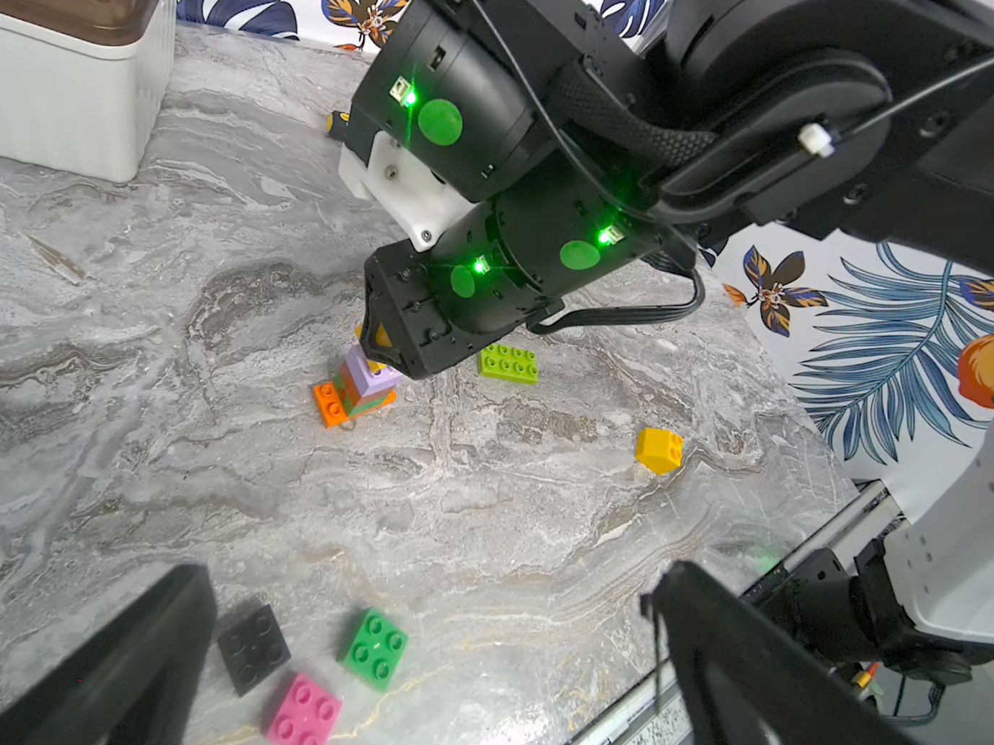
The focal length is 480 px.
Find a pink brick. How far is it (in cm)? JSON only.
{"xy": [299, 731], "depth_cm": 27.2}
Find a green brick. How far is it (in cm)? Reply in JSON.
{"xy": [380, 644], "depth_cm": 30.6}
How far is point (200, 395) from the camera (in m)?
0.351
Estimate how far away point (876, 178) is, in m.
0.164
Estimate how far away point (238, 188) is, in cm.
45.3
